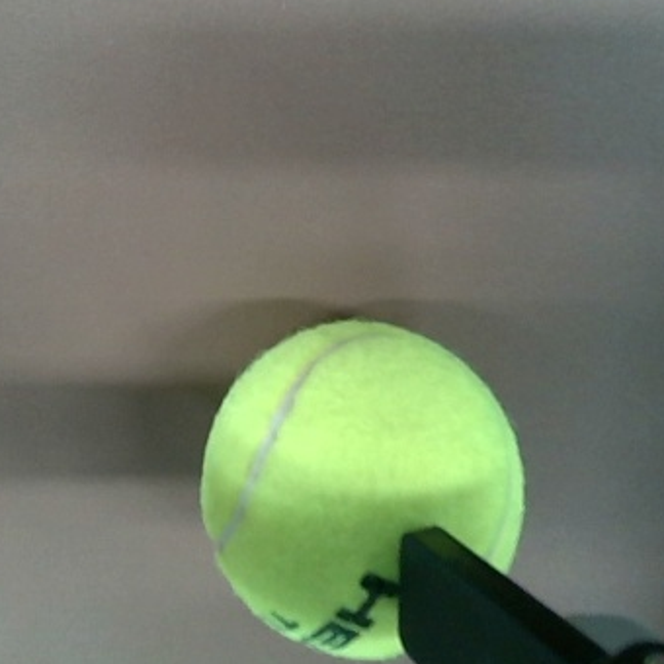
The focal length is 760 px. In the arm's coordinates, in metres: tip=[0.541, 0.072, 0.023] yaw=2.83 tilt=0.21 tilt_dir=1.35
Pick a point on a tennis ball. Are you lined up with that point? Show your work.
Tennis ball: pixel (360, 434)
Going straight down, the gripper lands at: (209, 496)
Error right in the image ~ 0.029 m
Error up in the image ~ 0.026 m
Image right, in the arm's axes = (cos(yaw), sin(yaw)) = (cos(2.83), sin(2.83)) = (-0.952, 0.307)
Image up, in the arm's axes = (-sin(yaw), cos(yaw)) = (-0.307, -0.952)
Move = error right * image right + error up * image up = 0.029 * (-0.952, 0.307) + 0.026 * (-0.307, -0.952) = (-0.036, -0.016) m
New position = tip + move = (0.541, 0.072) + (-0.036, -0.016) = (0.505, 0.056) m
Distance to move = sqrt((-0.036)**2 + (-0.016)**2) = 0.039 m
Lined up (within 0.02 m)? 0.039 >= 0.02, so no
